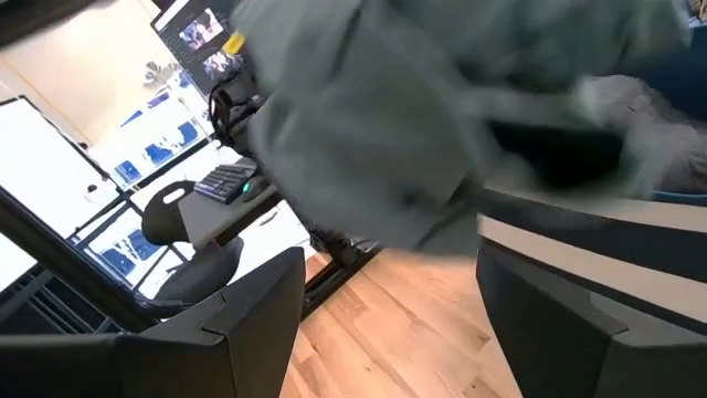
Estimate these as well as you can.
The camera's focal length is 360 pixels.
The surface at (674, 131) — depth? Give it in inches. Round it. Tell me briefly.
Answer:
In camera coordinates, the surface at (674, 131) has a depth of 14 in.
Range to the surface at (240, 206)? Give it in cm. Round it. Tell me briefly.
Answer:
From the lens, the surface at (240, 206) is about 105 cm away.
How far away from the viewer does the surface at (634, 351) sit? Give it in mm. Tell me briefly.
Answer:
Along the camera's viewing axis, the surface at (634, 351) is 53 mm out.
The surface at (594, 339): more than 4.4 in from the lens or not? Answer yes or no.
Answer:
no
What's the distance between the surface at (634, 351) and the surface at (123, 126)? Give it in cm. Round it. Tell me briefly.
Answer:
As the crow flies, the surface at (634, 351) to the surface at (123, 126) is 361 cm.
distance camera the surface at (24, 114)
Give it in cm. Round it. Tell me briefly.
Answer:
Looking through the camera, the surface at (24, 114) is about 251 cm away.
